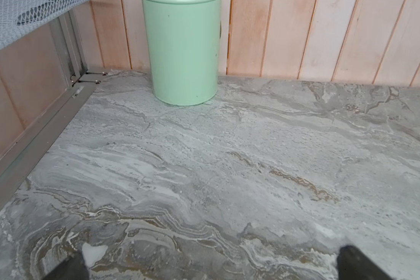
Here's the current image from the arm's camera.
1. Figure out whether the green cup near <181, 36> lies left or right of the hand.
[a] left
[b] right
a
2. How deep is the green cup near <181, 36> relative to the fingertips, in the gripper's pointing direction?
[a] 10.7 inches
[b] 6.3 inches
a
